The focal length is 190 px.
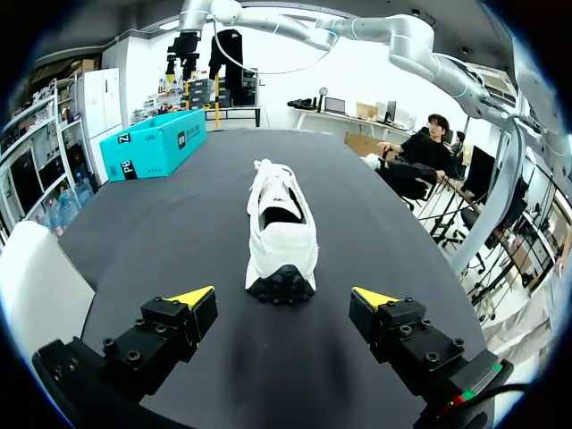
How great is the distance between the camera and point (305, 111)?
2.403 metres

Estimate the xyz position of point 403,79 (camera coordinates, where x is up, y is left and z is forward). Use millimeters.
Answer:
(2701, -2302, 2327)

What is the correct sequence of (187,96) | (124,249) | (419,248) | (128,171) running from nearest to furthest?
(124,249), (419,248), (128,171), (187,96)

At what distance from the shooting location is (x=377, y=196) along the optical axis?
1.541 feet

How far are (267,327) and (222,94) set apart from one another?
2939mm

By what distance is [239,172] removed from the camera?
20.02 inches

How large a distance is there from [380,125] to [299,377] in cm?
327.0

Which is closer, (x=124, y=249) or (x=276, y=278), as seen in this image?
(x=276, y=278)

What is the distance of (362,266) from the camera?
0.280 meters

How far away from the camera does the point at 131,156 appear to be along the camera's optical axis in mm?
413

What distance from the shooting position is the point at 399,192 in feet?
4.241

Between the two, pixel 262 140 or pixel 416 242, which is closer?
pixel 416 242

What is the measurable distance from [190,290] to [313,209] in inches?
11.01

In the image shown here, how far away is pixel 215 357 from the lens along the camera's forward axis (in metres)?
0.159

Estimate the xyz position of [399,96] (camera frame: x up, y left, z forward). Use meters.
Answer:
(2.370, -2.230, 2.552)

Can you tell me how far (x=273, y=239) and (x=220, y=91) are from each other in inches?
114.11

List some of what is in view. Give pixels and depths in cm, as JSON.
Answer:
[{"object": "sneaker", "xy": [281, 232], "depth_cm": 17.3}]

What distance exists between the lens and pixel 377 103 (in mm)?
2619
